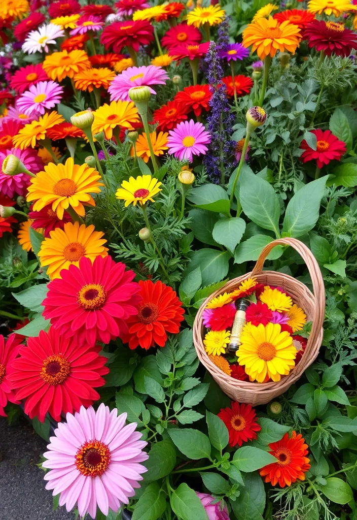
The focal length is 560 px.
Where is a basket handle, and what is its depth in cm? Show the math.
Position in the image: (311, 267)
Edges: (274, 240), (324, 317)
Apparent size = √((324 − 274)² + (317 − 240)²) = 92 px
Physical size ≈ 8.8 cm
Distance = focal length × physical size ÷ apparent size = 560 × 8.8 ÷ 92 = 53.6 cm
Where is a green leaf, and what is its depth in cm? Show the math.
Position in the image: (259, 201)
Edges: (244, 171), (277, 236)
Apparent size = √((277 − 244)² + (236 − 171)²) = 73 px
Physical size ≈ 9.1 cm
Distance = focal length × physical size ÷ apparent size = 560 × 9.1 ÷ 73 = 69.8 cm
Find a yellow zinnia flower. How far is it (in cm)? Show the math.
Position in the image: (64, 187)
Edges: (27, 193), (102, 182)
Apparent size = √((102 − 27)² + (193 − 182)²) = 76 px
Physical size ≈ 8.5 cm
Distance = focal length × physical size ÷ apparent size = 560 × 8.5 ÷ 76 = 62.6 cm
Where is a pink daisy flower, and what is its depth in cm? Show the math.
Position in the image: (136, 80)
Edges: (108, 91), (165, 70)
Apparent size = √((165 − 108)² + (91 − 70)²) = 61 px
Physical size ≈ 8.1 cm
Distance = focal length × physical size ÷ apparent size = 560 × 8.1 ÷ 61 = 74.4 cm
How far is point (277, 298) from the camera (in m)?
0.62
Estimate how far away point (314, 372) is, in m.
0.64
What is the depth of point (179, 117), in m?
0.76
